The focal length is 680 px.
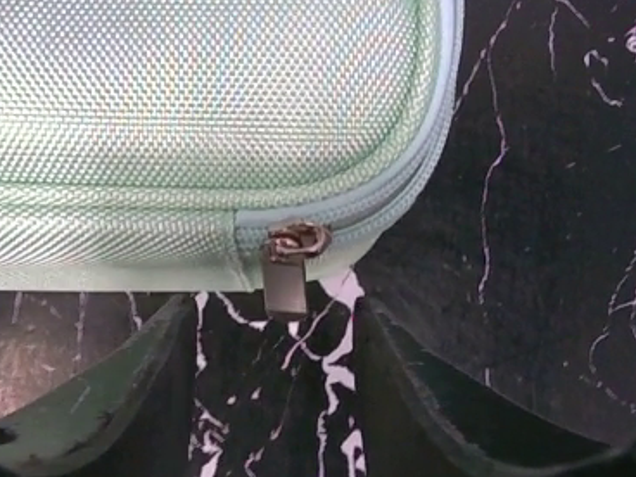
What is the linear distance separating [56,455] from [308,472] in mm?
166

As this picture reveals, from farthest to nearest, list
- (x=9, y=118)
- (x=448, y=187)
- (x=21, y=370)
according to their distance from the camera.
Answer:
1. (x=448, y=187)
2. (x=21, y=370)
3. (x=9, y=118)

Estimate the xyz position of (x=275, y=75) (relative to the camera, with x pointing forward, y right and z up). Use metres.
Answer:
(0.140, -0.009, 0.034)

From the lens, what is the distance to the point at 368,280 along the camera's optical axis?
23.4 cm

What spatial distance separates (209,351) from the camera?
22.7 centimetres

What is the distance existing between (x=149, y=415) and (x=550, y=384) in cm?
17.7

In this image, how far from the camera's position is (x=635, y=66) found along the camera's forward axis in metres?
0.255

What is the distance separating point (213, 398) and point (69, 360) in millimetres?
50

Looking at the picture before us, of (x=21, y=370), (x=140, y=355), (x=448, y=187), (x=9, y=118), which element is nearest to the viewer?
(x=140, y=355)

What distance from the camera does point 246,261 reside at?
0.483ft

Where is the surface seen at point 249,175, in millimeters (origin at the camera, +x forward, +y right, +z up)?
(139, -14, 13)

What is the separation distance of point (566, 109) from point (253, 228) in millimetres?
159

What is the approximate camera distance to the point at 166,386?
105 mm

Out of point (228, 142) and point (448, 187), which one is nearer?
point (228, 142)

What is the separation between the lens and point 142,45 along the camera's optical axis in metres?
0.137

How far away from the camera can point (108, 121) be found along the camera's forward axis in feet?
0.443

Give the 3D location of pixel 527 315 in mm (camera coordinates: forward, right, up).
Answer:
(236, 72, -26)

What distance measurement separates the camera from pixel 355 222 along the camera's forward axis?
145mm

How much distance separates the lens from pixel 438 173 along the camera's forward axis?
242 mm

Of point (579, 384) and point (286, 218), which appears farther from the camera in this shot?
point (579, 384)

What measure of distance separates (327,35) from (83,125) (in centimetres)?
5.4

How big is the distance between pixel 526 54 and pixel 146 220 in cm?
17.4

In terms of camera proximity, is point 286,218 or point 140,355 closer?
point 140,355
